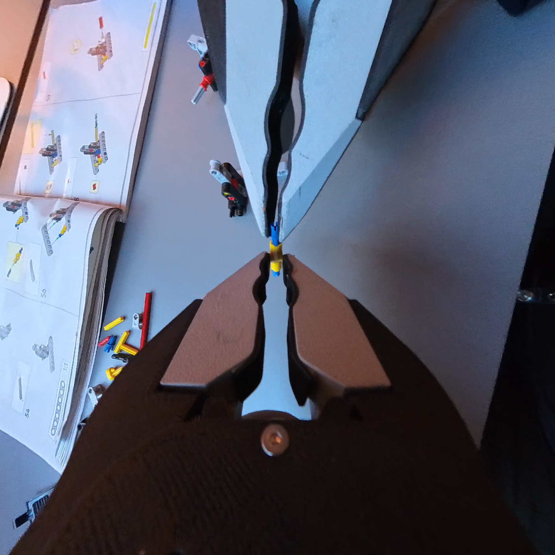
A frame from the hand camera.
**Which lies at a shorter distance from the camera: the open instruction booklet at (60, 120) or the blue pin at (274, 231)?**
The blue pin.

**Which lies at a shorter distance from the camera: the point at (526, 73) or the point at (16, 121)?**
The point at (526, 73).

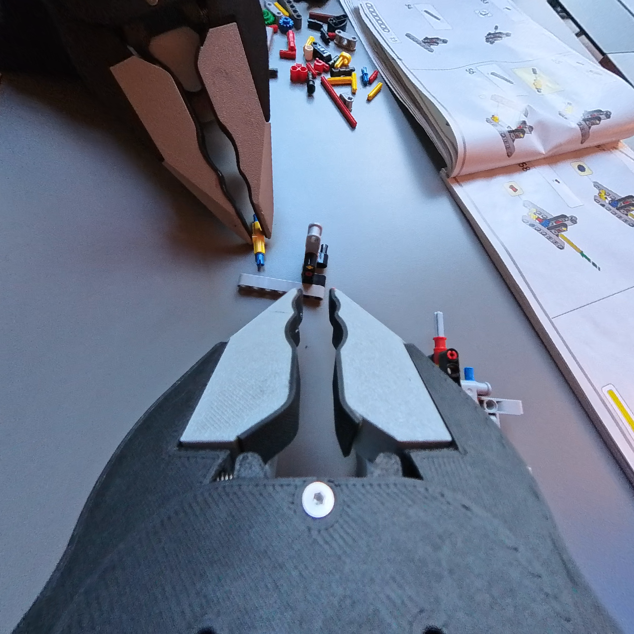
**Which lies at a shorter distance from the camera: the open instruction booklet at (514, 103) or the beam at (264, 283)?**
The beam.

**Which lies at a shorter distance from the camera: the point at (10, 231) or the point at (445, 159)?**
The point at (10, 231).

